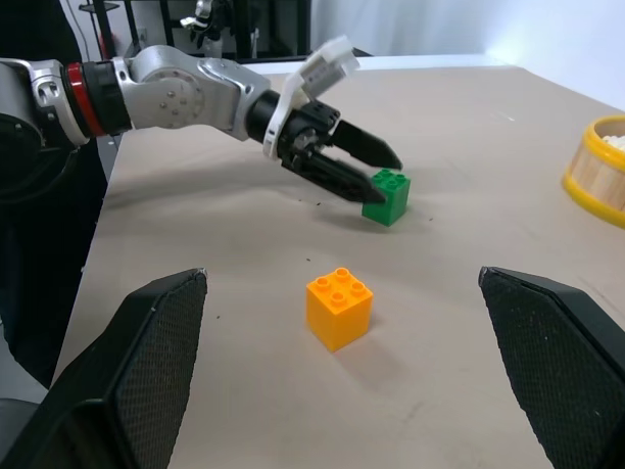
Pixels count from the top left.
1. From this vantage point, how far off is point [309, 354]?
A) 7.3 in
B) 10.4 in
B) 10.4 in
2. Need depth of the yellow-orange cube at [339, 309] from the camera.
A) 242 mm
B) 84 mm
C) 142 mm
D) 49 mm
A) 242 mm
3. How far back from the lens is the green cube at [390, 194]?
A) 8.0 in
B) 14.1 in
B) 14.1 in
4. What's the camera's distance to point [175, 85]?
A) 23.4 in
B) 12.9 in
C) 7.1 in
B) 12.9 in
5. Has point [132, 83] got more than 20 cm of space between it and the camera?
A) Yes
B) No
A) Yes
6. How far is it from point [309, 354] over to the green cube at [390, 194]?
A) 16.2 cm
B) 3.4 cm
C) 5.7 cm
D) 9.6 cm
A) 16.2 cm
